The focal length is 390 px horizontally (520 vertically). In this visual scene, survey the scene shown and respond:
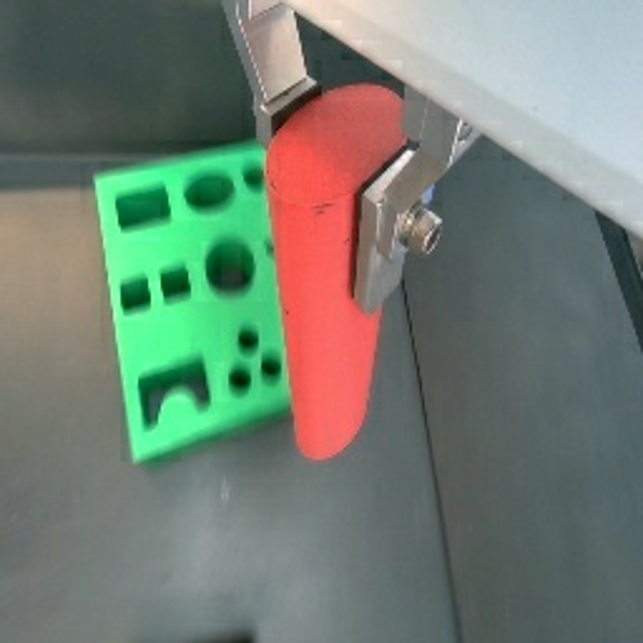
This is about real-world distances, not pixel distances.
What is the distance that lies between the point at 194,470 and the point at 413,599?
247 mm

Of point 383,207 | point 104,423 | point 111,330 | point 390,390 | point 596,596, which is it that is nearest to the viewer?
point 383,207

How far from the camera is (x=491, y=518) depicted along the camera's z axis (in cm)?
39.6

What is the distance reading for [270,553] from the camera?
39.0 cm

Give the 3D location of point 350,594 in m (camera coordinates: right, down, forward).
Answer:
(0.037, 0.207, 0.394)

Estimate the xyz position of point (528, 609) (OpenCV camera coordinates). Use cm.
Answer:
(20.1, 20.3, 36.4)

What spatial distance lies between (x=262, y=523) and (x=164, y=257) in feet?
0.74

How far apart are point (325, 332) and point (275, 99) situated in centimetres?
6.6

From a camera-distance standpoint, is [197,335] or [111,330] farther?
[111,330]

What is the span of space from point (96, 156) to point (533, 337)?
517 mm

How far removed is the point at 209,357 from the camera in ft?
1.25

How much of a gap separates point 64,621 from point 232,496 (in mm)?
162

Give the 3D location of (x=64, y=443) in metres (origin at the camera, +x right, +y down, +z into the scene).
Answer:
(-0.245, 0.090, 0.381)

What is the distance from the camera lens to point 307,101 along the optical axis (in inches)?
5.42

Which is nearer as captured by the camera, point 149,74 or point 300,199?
point 300,199

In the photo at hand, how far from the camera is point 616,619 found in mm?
325

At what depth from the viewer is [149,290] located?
0.41 metres

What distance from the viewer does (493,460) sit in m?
0.40

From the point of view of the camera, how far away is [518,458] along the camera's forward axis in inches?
15.29

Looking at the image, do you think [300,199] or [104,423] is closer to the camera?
[300,199]

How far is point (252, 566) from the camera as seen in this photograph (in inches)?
15.13

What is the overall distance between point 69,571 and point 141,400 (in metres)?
0.13

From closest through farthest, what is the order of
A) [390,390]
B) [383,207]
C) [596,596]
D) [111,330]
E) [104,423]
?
[383,207], [596,596], [104,423], [111,330], [390,390]
